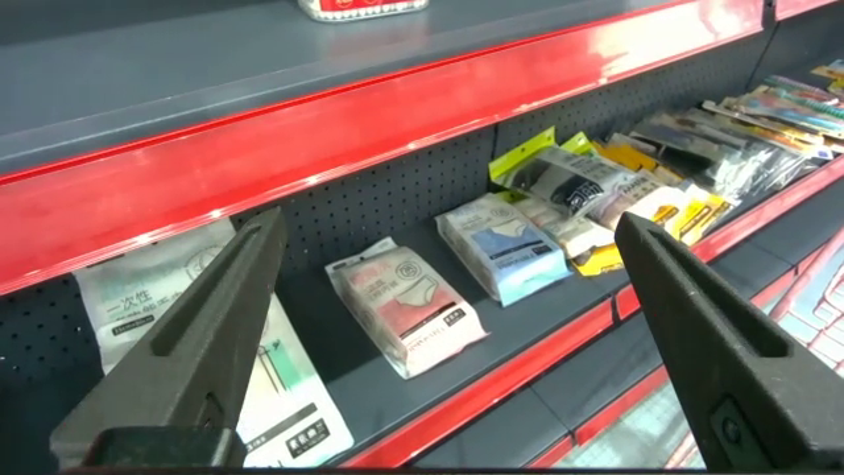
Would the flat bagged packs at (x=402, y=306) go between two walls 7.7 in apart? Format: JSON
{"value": true}
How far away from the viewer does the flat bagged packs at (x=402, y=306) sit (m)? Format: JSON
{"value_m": 0.586}
